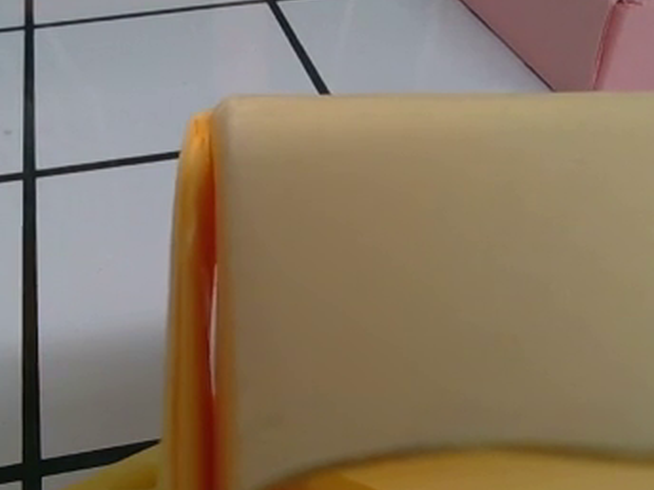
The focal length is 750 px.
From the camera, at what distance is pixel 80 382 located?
16.3cm

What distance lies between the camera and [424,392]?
0.185 feet

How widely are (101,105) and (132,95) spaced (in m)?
0.012

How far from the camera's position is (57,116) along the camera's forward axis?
23.9 centimetres

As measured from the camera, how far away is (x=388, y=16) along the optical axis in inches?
11.96

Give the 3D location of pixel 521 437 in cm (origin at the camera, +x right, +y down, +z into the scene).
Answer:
(1.4, 1.4, 5.6)

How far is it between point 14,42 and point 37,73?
1.08 inches

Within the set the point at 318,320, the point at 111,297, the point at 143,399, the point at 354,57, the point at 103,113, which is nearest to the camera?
the point at 318,320

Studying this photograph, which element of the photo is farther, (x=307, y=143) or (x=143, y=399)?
(x=143, y=399)

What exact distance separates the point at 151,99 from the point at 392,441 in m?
0.214

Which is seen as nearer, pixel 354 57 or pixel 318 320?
pixel 318 320

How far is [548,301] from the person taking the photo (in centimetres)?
5.7

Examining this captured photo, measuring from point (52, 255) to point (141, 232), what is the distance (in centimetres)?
2.5

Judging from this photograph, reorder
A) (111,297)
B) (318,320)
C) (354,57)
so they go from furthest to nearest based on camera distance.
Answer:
1. (354,57)
2. (111,297)
3. (318,320)

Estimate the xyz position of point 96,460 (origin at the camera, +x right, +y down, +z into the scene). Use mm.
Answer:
(-47, 44, 150)

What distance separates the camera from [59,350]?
0.169m

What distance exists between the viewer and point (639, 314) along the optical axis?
57 millimetres

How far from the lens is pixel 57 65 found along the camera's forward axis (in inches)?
10.33

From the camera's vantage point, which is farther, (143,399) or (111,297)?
(111,297)

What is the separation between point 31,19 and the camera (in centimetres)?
28.8

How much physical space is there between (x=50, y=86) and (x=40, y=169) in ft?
0.162

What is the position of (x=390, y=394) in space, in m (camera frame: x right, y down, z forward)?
(0.004, 0.011, 0.056)
